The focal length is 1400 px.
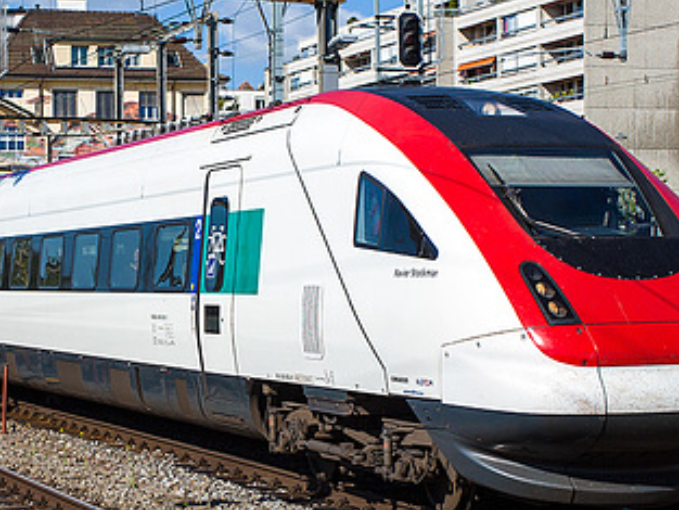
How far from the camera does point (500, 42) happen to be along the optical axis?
7720 centimetres

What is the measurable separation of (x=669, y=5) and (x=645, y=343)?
66.9 meters

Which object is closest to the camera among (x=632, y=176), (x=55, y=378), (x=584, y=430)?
(x=584, y=430)

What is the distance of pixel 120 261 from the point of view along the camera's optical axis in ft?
49.4

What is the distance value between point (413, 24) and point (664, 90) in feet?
176

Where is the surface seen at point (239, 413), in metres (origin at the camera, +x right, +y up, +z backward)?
(-0.88, -1.40, -12.39)

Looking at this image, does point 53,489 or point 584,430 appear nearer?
point 584,430

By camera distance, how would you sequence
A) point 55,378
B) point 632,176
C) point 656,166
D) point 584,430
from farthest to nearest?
1. point 656,166
2. point 55,378
3. point 632,176
4. point 584,430

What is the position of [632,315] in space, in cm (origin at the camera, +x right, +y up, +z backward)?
(190, -39, -910)

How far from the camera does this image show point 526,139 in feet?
34.3

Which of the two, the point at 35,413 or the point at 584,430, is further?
the point at 35,413

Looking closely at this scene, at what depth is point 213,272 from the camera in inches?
502

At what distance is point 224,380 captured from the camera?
1250cm

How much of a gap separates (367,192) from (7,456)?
7040mm

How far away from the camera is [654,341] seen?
9060 millimetres

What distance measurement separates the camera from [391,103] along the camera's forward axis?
35.5 ft

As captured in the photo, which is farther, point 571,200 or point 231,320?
point 231,320

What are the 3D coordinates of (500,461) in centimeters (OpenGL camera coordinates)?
(105, -134, -918)

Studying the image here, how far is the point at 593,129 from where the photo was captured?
1113cm

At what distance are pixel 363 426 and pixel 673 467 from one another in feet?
7.81

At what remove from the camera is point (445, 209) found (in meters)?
9.61

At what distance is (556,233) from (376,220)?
1.39 metres

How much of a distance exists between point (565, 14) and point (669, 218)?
212 feet
